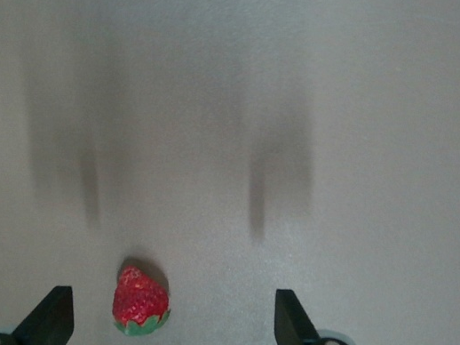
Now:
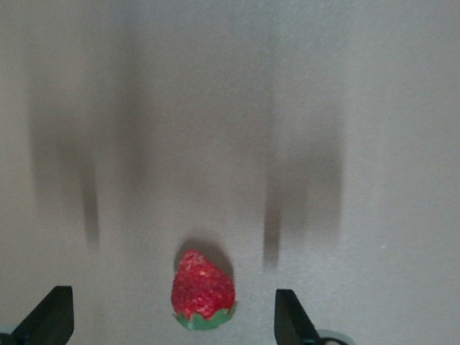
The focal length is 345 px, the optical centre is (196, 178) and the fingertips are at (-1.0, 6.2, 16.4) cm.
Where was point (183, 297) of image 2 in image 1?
[120, 307]
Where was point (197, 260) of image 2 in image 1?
[134, 275]
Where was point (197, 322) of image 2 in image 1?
[132, 328]
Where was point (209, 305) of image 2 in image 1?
[141, 313]
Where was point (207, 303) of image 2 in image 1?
[140, 311]
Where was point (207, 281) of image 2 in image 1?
[140, 292]
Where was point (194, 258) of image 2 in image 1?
[131, 273]
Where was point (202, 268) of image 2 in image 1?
[138, 281]
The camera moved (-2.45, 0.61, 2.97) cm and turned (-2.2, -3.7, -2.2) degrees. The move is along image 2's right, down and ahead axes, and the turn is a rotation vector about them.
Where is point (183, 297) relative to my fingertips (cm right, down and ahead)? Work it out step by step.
Same point in image 1: (120, 307)
Lens distortion: small
With the camera's turn undone = (120, 307) rotated by (2.2, 3.7, 2.2) degrees = (139, 288)
Shift in x = 139 - 183 = -44 px
Pixels from centre = 139 - 196 = -57 px
Depth = (focal length * move right - pixels from centre * move ahead) / shift = (345 * (-2.45) - (-57) * 2.97) / (-44) = (-845.25 - (-169.29)) / (-44) = -675.96 / (-44) = 15.4 cm
Right of the camera = (x - centre x) * depth / focal length = (183 - 196) * 15.4 / 345 = -0.6 cm
Down from the camera = (y - centre y) * depth / focal length = (297 - 178) * 15.4 / 345 = 5.3 cm
From the fingertips = (right, down, depth) - fingertips = (-0.6, 5.3, 15.4) - (-1.0, 6.2, 16.4) = (0.4, -0.9, -1.0) cm
If I closed now, would that point be between the fingertips? yes
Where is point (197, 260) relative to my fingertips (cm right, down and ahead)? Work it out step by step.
Same point in image 1: (134, 275)
Lens distortion: small
With the camera's turn undone = (134, 275) rotated by (2.2, 3.7, 2.2) degrees = (154, 258)
Shift in x = 154 - 197 = -43 px
Pixels from centre = 154 - 196 = -42 px
Depth = (focal length * move right - pixels from centre * move ahead) / shift = (345 * (-2.45) - (-42) * 2.97) / (-43) = (-845.25 - (-124.74)) / (-43) = -720.51 / (-43) = 16.8 cm
Right of the camera = (x - centre x) * depth / focal length = (197 - 196) * 16.8 / 345 = 0.0 cm
Down from the camera = (y - centre y) * depth / focal length = (260 - 178) * 16.8 / 345 = 4.0 cm
From the fingertips = (right, down, depth) - fingertips = (0.0, 4.0, 16.8) - (-1.0, 6.2, 16.4) = (1.0, -2.2, 0.4) cm
If I closed now, would that point be between the fingertips? no
